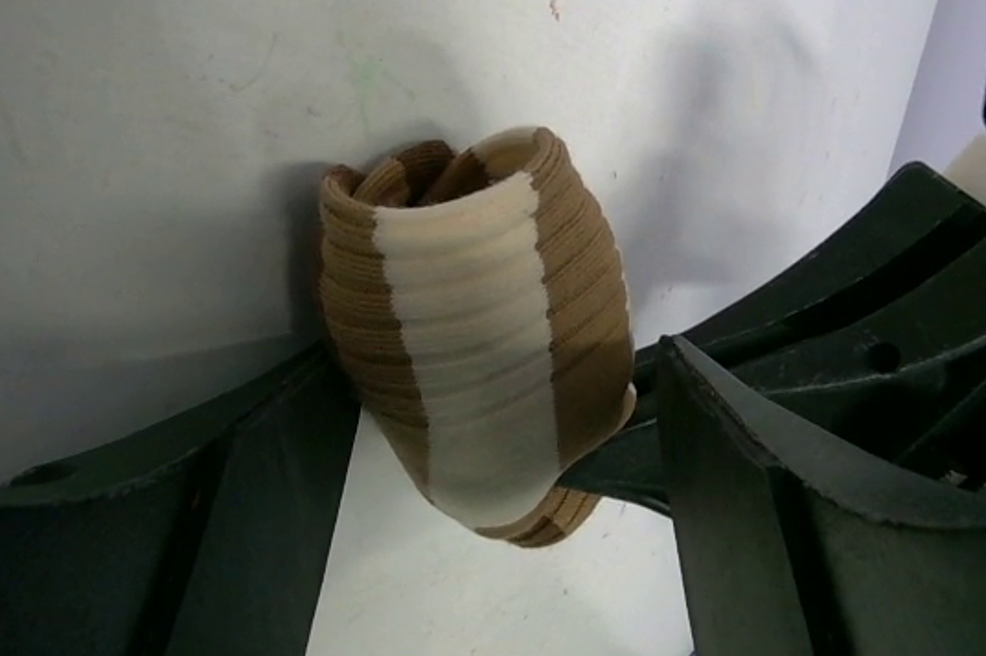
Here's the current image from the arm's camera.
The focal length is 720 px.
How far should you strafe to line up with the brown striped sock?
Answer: 0.4 centimetres left
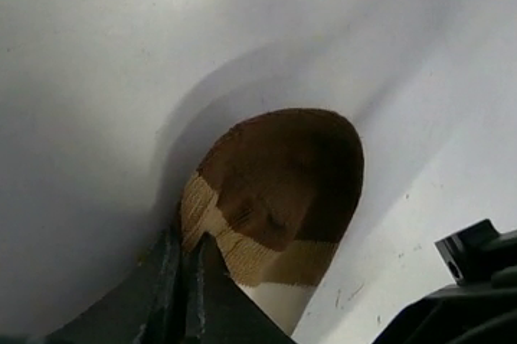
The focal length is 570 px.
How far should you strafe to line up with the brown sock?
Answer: 2.3 centimetres right
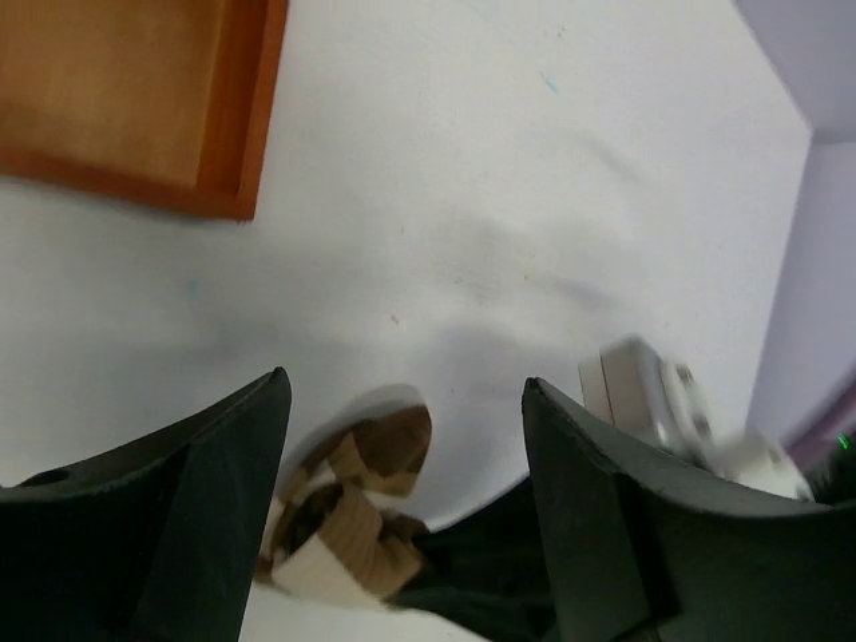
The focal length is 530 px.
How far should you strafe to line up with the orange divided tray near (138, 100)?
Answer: 9.6 centimetres left
